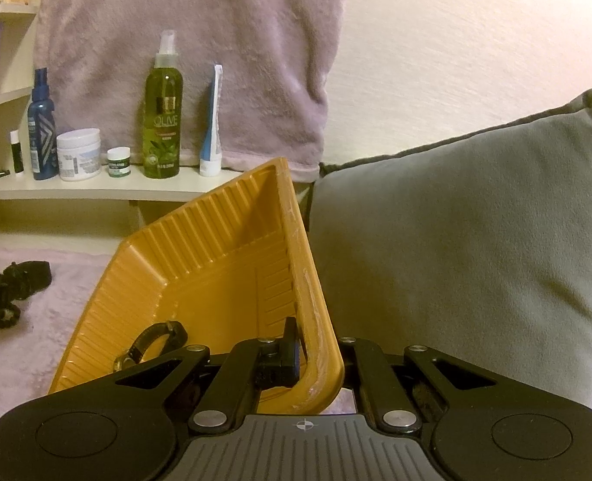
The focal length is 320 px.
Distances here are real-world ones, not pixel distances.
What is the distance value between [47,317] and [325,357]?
314 millimetres

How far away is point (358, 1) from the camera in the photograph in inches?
13.66

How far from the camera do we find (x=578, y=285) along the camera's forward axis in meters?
0.133

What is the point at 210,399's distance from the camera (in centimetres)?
6.2

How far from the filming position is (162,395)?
2.43 inches

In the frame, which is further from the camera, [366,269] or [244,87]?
[244,87]

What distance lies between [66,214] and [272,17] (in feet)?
1.325

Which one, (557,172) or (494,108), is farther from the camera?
(494,108)

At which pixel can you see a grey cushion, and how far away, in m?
(469, 242), 0.188 m

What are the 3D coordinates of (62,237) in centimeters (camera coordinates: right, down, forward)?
(-34.5, -0.7, 38.9)

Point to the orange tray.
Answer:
(218, 259)

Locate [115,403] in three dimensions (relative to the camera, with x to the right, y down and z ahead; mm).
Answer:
(-40, 35, 56)

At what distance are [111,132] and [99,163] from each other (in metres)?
0.045

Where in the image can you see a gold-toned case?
[126,362]

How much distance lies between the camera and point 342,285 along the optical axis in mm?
286

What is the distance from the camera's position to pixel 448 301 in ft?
0.631

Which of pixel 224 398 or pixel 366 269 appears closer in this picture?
pixel 224 398

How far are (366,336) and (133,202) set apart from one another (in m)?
0.287

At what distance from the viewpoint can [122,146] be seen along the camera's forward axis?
14.55 inches

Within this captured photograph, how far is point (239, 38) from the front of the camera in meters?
0.323

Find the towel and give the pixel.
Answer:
(183, 56)
